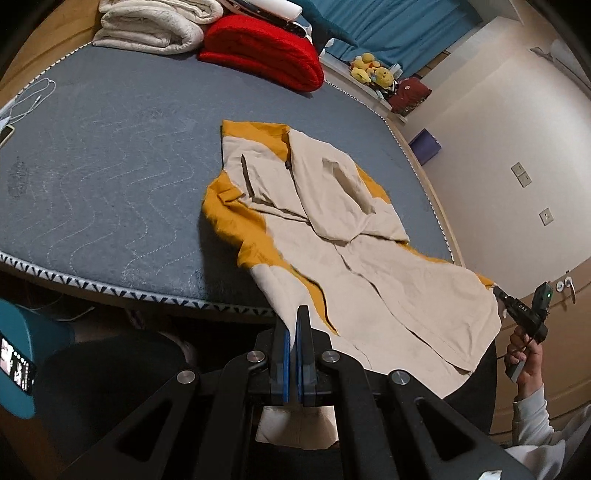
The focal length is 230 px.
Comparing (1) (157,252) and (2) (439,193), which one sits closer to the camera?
(1) (157,252)

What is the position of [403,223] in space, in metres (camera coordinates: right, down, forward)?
(0.421, -0.103, 0.798)

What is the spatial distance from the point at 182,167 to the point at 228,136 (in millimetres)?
135

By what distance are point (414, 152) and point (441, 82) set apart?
0.71 metres

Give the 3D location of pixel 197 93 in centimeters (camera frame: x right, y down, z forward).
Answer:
(-30.0, -48.5, 53.5)

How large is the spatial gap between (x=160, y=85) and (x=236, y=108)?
0.27 metres

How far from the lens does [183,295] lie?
29.8 cm

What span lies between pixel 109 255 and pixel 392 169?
1.16 m

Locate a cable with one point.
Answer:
(33,99)

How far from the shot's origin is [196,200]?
0.39m

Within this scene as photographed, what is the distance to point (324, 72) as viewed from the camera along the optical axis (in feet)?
3.92

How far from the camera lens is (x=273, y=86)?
0.80 m

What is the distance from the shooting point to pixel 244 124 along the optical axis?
499mm

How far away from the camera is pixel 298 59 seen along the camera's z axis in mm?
704

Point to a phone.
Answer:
[14,362]

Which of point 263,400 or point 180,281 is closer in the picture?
point 263,400

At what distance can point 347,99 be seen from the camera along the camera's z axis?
126.6cm

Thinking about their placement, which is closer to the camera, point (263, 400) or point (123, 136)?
point (263, 400)

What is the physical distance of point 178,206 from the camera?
1.181 feet

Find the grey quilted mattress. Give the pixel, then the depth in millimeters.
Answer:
[111,166], 312 millimeters
